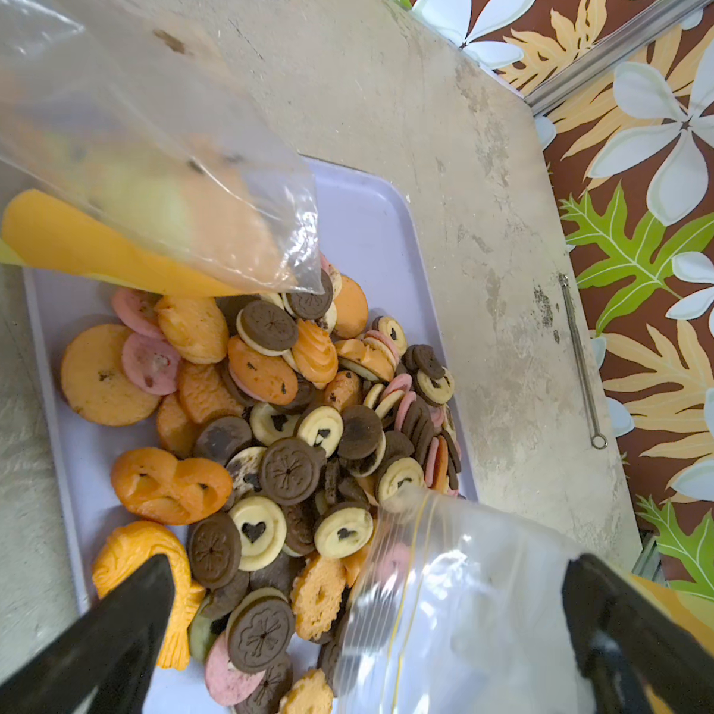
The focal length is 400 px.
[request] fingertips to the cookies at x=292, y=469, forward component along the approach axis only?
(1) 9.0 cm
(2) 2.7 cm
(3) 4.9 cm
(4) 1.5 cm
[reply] 1
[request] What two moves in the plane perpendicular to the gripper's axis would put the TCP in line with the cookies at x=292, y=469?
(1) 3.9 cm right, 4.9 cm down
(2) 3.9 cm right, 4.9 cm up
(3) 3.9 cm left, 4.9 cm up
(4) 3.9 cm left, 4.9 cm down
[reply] 4
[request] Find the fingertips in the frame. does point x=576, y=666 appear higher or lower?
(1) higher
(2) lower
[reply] 2
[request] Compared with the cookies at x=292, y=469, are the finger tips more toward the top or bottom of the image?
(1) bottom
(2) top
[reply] 1
